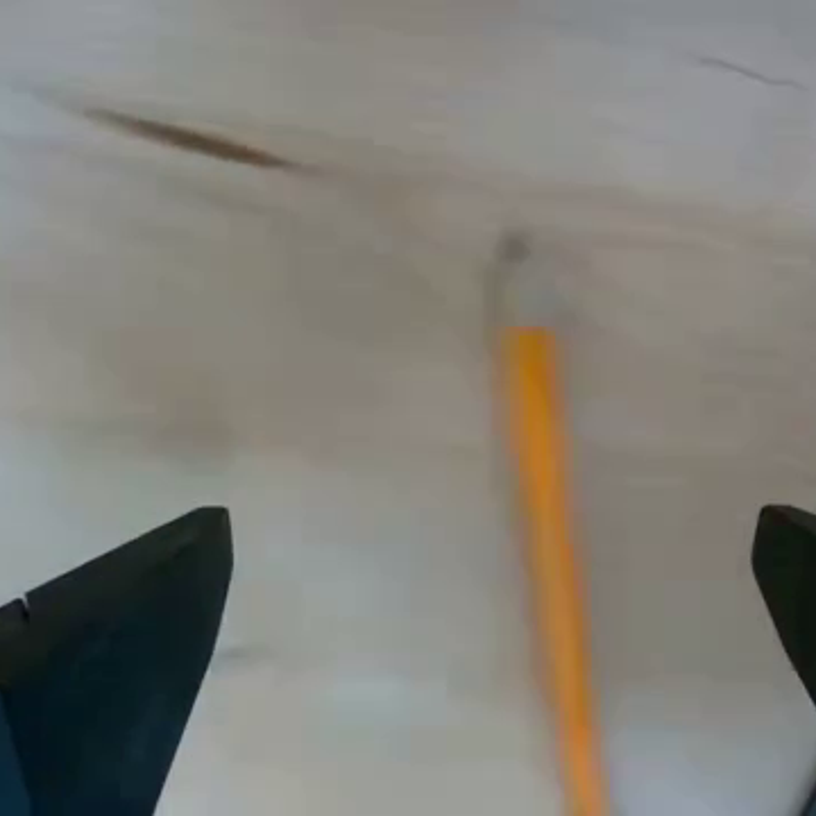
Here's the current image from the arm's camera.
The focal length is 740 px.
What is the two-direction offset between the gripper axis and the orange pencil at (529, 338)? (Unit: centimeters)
Right by 0.8 cm / up by 2.7 cm
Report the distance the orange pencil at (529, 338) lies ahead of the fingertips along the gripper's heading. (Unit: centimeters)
1.9 cm
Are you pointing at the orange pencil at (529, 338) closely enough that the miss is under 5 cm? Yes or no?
Yes
